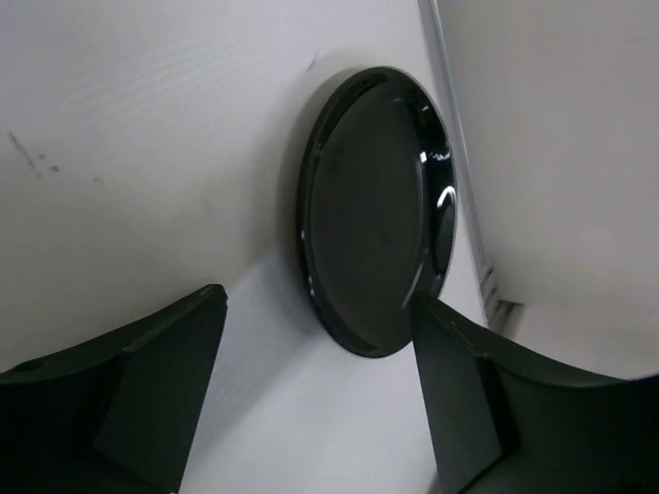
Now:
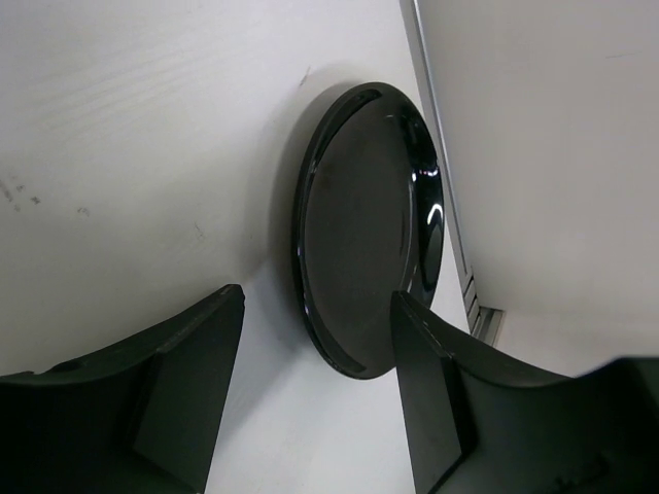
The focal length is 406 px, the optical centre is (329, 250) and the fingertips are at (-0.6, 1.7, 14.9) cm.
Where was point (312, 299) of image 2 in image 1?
[319, 281]
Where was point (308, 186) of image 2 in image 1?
[313, 171]
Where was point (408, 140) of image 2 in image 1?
[417, 124]
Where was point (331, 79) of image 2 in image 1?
[339, 64]
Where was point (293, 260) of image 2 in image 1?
[298, 245]
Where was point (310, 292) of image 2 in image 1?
[317, 275]
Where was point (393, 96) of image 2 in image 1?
[400, 80]
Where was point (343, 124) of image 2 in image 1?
[349, 107]
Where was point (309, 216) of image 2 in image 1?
[315, 200]
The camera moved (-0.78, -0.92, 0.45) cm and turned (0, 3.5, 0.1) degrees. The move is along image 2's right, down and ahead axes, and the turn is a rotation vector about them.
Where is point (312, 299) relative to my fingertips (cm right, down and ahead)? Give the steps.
In image 1: (319, 281)
Lens distortion: small
With the camera's turn undone = (319, 281) rotated by (0, -3.5, -0.1) degrees = (294, 281)
Parallax in x = 294 − 312 = -18 px
Pixels from centre = 294 − 329 = -35 px
Depth = (focal length × move right − pixels from centre × move ahead) ÷ parallax = (406 × (-0.78) − (-35) × 0.45) ÷ (-18) = (-316.68 − (-15.75)) ÷ (-18) = -300.93 ÷ (-18) = 16.7 cm
Right of the camera = (x − centre x) × depth ÷ focal length = (312 − 329) × 16.7 ÷ 406 = -0.7 cm
Down from the camera = (y − centre y) × depth ÷ focal length = (299 − 250) × 16.7 ÷ 406 = 2.0 cm
Offset = (right, down, depth) − fingertips = (-0.7, 2.0, 16.7) − (-0.6, 1.7, 14.9) = (-0.1, 0.3, 1.8) cm
Between the fingers? maybe
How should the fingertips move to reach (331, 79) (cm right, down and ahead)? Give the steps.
In image 1: (339, 64)
Lens distortion: small
With the camera's turn undone = (339, 64) rotated by (0, -3.5, -0.1) degrees = (314, 64)
Parallax in x = 314 − 331 = -17 px
Pixels from centre = 314 − 329 = -15 px
Depth = (focal length × move right − pixels from centre × move ahead) ÷ parallax = (406 × (-0.78) − (-15) × 0.45) ÷ (-17) = (-316.68 − (-6.75)) ÷ (-17) = -309.93 ÷ (-17) = 18.2 cm
Right of the camera = (x − centre x) × depth ÷ focal length = (331 − 329) × 18.2 ÷ 406 = 0.1 cm
Down from the camera = (y − centre y) × depth ÷ focal length = (79 − 250) × 18.2 ÷ 406 = -7.7 cm
Offset = (right, down, depth) − fingertips = (0.1, -7.7, 18.2) − (-0.6, 1.7, 14.9) = (0.7, -9.4, 3.3) cm
Between the fingers? no
